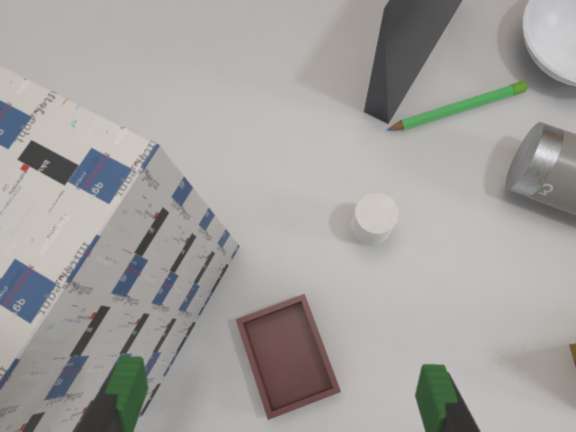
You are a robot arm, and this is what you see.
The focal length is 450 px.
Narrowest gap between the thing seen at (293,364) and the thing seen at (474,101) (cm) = 15.8
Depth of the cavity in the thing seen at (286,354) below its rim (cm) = 1.5
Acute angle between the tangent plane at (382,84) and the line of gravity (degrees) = 0
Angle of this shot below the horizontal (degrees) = 74
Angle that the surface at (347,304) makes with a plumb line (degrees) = 90
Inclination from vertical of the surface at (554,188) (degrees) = 30
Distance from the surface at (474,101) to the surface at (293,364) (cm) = 26.5
